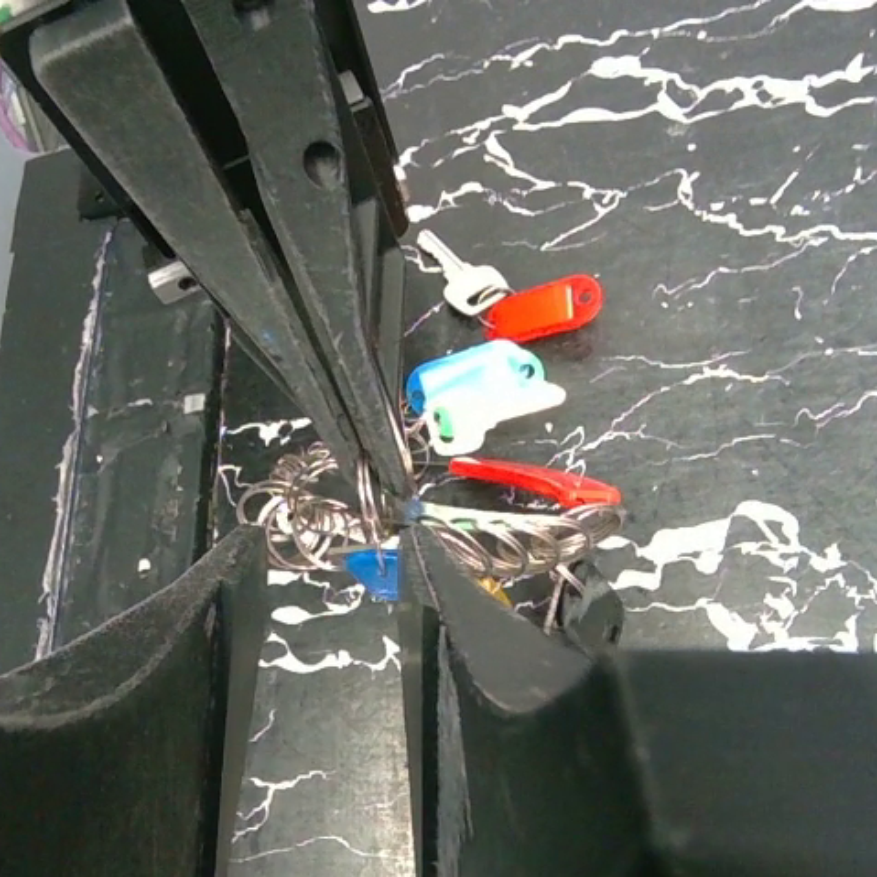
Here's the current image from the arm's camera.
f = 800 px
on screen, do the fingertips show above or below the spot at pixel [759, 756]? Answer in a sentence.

In the picture, the fingertips are above the spot at pixel [759, 756].

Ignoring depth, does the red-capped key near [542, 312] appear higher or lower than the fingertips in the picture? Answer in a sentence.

The red-capped key near [542, 312] is higher in the picture.

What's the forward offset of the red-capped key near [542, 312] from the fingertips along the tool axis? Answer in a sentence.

The forward distance from the fingertips along the gripper's pointing direction to the red-capped key near [542, 312] is 6.0 inches.

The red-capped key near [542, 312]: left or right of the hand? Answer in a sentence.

With the gripper as reference, the red-capped key near [542, 312] sits to the right.

